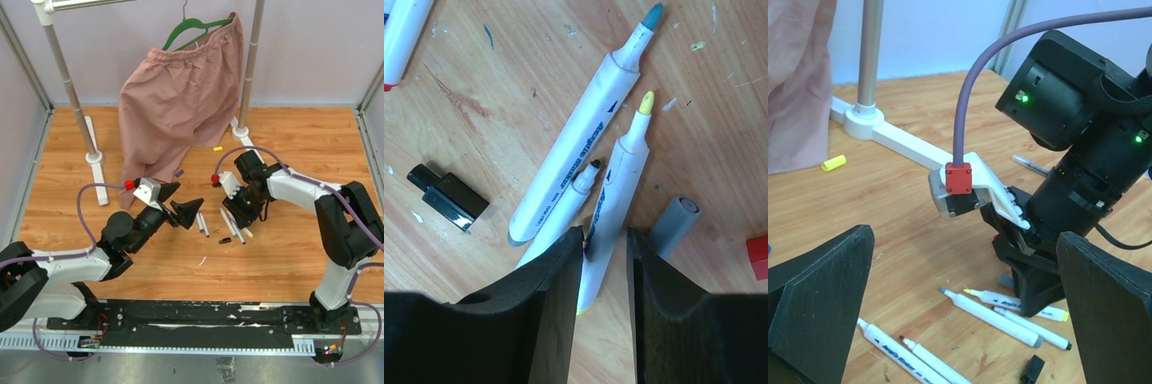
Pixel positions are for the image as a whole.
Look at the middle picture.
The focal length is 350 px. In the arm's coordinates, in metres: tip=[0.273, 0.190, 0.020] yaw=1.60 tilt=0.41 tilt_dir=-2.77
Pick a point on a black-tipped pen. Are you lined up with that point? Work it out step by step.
Black-tipped pen: at (573, 193)
Spot straight below the gripper: (604, 234)
Error right in the image ≈ -0.011 m
Error up in the image ≈ 0.021 m
Image right, in the arm's axes = (cos(yaw), sin(yaw)) = (cos(1.60), sin(1.60)) = (-0.029, 1.000)
Image up, in the arm's axes = (-sin(yaw), cos(yaw)) = (-1.000, -0.029)
Move = error right · image right + error up · image up = -0.011 · (-0.029, 1.000) + 0.021 · (-1.000, -0.029) = (-0.021, -0.012) m
Target = tip + move = (0.273, 0.190) + (-0.021, -0.012) = (0.252, 0.178) m
Length of the move = √((-0.021)² + (-0.012)²) = 0.024 m
Lined up (within 0.02 m)? 0.024 ≥ 0.02, so no
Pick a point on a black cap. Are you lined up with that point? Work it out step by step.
Black cap: at (449, 196)
Spot straight below the gripper: (604, 234)
Error right in the image ≈ -0.066 m
Error up in the image ≈ 0.017 m
Image right, in the arm's axes = (cos(yaw), sin(yaw)) = (cos(1.60), sin(1.60)) = (-0.029, 1.000)
Image up, in the arm's axes = (-sin(yaw), cos(yaw)) = (-1.000, -0.029)
Move = error right · image right + error up · image up = -0.066 · (-0.029, 1.000) + 0.017 · (-1.000, -0.029) = (-0.015, -0.066) m
Target = tip + move = (0.273, 0.190) + (-0.015, -0.066) = (0.258, 0.124) m
Length of the move = √((-0.015)² + (-0.066)²) = 0.068 m
Lined up (within 0.02 m)? 0.068 ≥ 0.02, so no
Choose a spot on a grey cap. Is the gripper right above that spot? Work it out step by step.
Grey cap: at (674, 227)
Spot straight below the gripper: (604, 234)
Error right in the image ≈ 0.029 m
Error up in the image ≈ 0.011 m
Image right, in the arm's axes = (cos(yaw), sin(yaw)) = (cos(1.60), sin(1.60)) = (-0.029, 1.000)
Image up, in the arm's axes = (-sin(yaw), cos(yaw)) = (-1.000, -0.029)
Move = error right · image right + error up · image up = 0.029 · (-0.029, 1.000) + 0.011 · (-1.000, -0.029) = (-0.012, 0.029) m
Target = tip + move = (0.273, 0.190) + (-0.012, 0.029) = (0.261, 0.219) m
Length of the move = √((-0.012)² + 0.029²) = 0.031 m
Lined up (within 0.02 m)? 0.031 ≥ 0.02, so no
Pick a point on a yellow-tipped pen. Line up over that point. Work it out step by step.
Yellow-tipped pen: at (621, 171)
Spot straight below the gripper: (604, 234)
Error right in the image ≈ 0.008 m
Error up in the image ≈ 0.034 m
Image right, in the arm's axes = (cos(yaw), sin(yaw)) = (cos(1.60), sin(1.60)) = (-0.029, 1.000)
Image up, in the arm's axes = (-sin(yaw), cos(yaw)) = (-1.000, -0.029)
Move = error right · image right + error up · image up = 0.008 · (-0.029, 1.000) + 0.034 · (-1.000, -0.029) = (-0.034, 0.007) m
Target = tip + move = (0.273, 0.190) + (-0.034, 0.007) = (0.239, 0.197) m
Length of the move = √((-0.034)² + 0.007²) = 0.035 m
Already lined up (within 0.02 m)? 0.035 ≥ 0.02, so no
